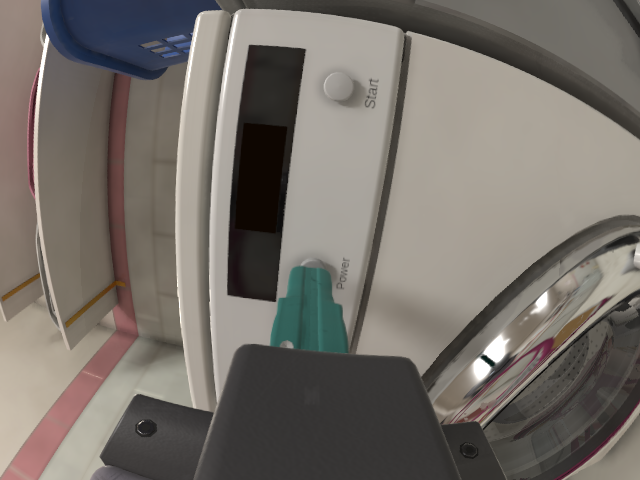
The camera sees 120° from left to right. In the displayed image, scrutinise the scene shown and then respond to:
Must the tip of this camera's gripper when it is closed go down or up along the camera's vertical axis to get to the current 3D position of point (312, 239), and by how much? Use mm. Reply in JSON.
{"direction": "up", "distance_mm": 23}

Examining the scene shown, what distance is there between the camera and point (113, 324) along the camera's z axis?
0.885 meters

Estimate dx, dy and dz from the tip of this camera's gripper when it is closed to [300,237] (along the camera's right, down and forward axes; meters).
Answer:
(-0.005, -0.024, 0.007)

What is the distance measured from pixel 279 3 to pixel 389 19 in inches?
2.82

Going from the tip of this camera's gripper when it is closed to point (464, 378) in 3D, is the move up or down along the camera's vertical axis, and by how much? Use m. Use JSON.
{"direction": "down", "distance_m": 0.075}

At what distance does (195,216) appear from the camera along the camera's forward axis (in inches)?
6.74

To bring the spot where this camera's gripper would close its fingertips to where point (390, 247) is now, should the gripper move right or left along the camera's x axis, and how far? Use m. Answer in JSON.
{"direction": "right", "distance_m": 0.048}

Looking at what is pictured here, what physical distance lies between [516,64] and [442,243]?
152mm

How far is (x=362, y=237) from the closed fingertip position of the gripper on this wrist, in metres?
0.039

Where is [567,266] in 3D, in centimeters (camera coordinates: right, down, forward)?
(17.8, 1.9, 16.9)

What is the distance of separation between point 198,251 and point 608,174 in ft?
1.037

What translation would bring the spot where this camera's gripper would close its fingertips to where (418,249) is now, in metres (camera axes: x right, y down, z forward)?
(0.067, -0.017, 0.015)

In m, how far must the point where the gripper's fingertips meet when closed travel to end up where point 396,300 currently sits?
0.064

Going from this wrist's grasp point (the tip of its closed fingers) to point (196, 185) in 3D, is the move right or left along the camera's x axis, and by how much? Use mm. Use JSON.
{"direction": "left", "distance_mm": 66}

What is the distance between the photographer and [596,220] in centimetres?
17.8

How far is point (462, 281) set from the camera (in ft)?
0.624

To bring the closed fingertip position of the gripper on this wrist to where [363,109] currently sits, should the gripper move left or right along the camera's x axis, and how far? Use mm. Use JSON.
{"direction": "right", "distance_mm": 29}

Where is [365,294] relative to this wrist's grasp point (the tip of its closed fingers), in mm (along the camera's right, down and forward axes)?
(35, 13, 27)

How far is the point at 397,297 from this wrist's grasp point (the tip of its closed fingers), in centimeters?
6.3

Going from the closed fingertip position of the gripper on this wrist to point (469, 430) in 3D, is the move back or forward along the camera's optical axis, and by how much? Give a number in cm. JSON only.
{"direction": "back", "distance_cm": 11.2}
